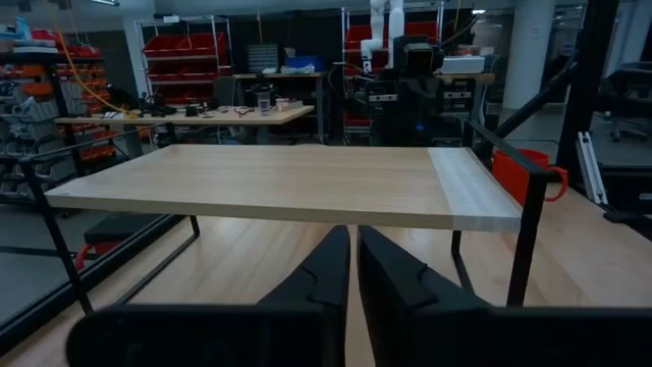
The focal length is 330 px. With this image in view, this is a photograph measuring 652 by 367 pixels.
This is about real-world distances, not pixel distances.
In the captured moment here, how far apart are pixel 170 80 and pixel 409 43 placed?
3565 millimetres

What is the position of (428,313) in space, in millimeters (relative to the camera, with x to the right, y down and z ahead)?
(17, 22, 56)

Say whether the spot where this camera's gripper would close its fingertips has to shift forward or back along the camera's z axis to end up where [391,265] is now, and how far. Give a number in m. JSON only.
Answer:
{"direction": "back", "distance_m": 0.034}

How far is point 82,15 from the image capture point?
10.752 ft

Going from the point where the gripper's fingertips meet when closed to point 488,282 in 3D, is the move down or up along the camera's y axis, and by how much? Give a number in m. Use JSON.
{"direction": "down", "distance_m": 0.089}

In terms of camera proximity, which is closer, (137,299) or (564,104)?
(137,299)

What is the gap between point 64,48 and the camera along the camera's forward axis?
9.445 feet

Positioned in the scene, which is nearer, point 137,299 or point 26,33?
point 137,299

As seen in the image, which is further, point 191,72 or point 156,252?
point 191,72

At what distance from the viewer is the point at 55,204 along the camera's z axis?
0.308m

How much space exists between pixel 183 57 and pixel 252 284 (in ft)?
12.210

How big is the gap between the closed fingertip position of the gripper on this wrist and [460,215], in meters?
0.146

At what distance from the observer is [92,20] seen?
334.2cm

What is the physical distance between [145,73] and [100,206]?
3.984 meters

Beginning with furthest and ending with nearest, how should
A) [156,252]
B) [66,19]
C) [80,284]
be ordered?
1. [66,19]
2. [156,252]
3. [80,284]

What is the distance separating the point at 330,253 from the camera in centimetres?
8.2

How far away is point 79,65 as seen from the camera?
3.032 metres

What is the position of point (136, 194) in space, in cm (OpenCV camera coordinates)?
(-17.5, 0.7, 29.8)

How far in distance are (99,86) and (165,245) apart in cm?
343.0

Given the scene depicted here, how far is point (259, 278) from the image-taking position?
40.8cm

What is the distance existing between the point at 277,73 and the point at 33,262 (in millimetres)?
2436

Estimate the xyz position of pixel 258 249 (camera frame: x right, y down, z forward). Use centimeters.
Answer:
(-10.1, 9.0, 47.5)

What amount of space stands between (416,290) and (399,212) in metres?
0.181

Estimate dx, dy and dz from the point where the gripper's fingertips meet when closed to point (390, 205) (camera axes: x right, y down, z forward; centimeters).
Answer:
(3.7, -0.5, 14.4)

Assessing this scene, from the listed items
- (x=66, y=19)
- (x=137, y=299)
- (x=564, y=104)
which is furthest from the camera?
(x=66, y=19)

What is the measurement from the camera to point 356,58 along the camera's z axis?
336.7cm

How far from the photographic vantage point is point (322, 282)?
67 mm
